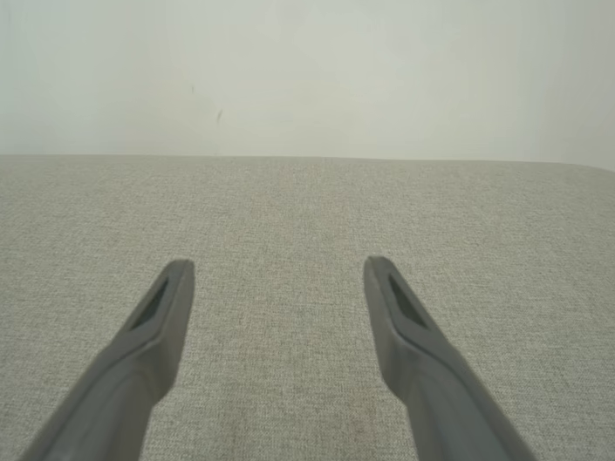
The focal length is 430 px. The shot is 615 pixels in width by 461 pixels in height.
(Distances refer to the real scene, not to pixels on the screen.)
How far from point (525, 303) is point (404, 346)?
205 mm

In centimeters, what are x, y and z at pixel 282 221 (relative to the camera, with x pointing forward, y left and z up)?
(32.1, 1.9, 0.6)

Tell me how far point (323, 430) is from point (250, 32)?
53.5 centimetres

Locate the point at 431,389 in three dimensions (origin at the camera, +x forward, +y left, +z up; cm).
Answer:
(7.3, -2.2, -2.8)

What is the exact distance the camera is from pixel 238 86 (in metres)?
0.610

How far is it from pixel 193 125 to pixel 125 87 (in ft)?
0.352

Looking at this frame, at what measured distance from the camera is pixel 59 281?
10.01 inches

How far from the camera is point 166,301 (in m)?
0.094

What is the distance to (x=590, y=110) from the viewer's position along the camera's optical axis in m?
0.607

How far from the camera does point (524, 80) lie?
59.4cm

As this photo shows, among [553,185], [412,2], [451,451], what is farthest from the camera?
[412,2]

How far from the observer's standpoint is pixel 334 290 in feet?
0.834

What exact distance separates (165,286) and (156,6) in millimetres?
584

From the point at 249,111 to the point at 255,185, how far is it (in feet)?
0.902

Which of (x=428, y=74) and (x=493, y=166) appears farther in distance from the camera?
(x=428, y=74)

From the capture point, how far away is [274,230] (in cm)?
30.9

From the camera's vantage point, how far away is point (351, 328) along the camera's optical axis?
9.02 inches

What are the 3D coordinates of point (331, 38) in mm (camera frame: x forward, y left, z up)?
(580, -32, 252)

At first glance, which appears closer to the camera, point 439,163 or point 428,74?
point 439,163

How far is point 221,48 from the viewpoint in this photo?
0.589 metres

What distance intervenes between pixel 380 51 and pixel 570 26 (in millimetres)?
242

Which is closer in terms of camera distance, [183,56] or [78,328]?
[78,328]

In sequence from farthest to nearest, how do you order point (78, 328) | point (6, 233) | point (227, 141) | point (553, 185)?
1. point (227, 141)
2. point (553, 185)
3. point (6, 233)
4. point (78, 328)
